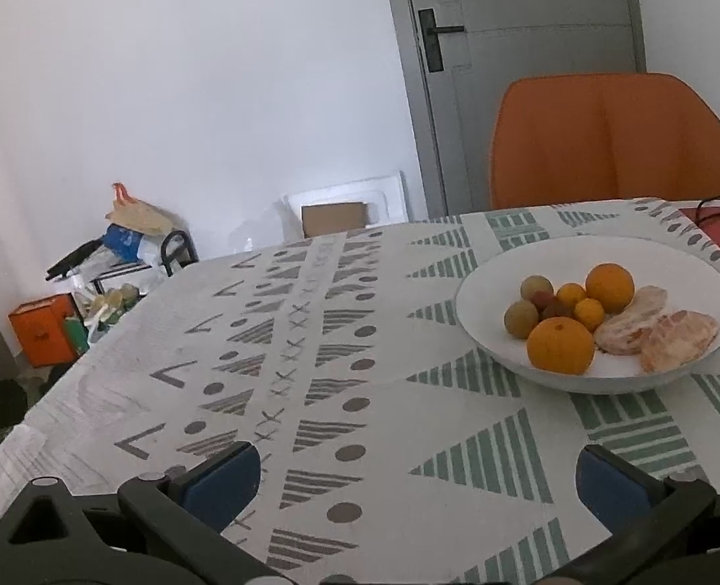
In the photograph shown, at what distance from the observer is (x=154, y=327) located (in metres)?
0.54

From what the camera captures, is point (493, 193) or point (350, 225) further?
point (350, 225)

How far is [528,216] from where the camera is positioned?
58.1cm

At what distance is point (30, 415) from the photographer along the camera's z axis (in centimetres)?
42.1

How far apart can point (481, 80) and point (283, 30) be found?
2.456 ft

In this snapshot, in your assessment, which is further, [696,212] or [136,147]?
[136,147]

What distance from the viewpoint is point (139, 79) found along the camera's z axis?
5.859ft

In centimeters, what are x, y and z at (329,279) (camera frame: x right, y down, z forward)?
(-3.2, -1.4, 53.2)

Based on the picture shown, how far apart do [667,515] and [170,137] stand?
2116mm

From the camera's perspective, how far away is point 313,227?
191.5 centimetres

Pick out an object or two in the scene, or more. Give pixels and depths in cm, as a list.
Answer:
- white bowl (699, 282): 31.2 cm
- orange chair (612, 139): 78.9 cm

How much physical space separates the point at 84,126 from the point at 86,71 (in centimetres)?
25.5

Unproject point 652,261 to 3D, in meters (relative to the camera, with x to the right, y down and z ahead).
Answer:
(0.240, -0.030, 0.359)

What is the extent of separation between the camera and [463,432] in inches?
11.19

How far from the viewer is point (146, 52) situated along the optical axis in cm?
173.1

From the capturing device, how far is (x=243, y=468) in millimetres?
118

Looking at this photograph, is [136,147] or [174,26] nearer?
[174,26]

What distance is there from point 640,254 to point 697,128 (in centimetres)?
56.0
